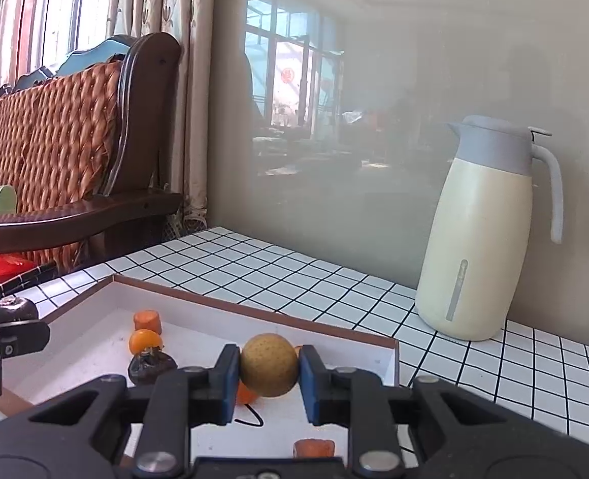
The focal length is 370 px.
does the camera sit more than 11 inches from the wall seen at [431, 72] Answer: Yes.
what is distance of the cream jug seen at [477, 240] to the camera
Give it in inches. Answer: 16 inches.
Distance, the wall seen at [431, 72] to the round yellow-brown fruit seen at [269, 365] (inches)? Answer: 21 inches.
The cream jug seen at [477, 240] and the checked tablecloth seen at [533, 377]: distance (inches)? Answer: 7 inches.
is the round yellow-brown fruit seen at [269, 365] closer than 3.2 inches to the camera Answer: No.
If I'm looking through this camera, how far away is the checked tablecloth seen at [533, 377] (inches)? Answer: 14 inches.
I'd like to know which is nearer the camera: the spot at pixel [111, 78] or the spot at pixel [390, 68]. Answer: The spot at pixel [390, 68].
